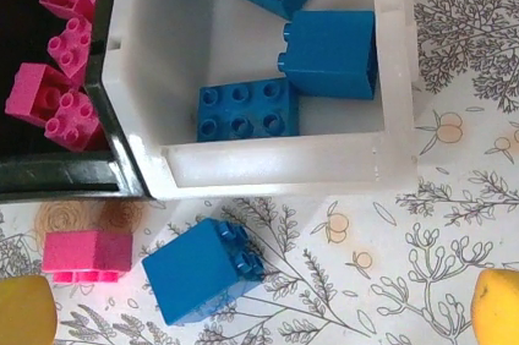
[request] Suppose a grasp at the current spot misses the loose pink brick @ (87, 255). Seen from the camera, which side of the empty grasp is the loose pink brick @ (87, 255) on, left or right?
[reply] left
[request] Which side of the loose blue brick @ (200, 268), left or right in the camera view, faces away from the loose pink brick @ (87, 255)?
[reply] right
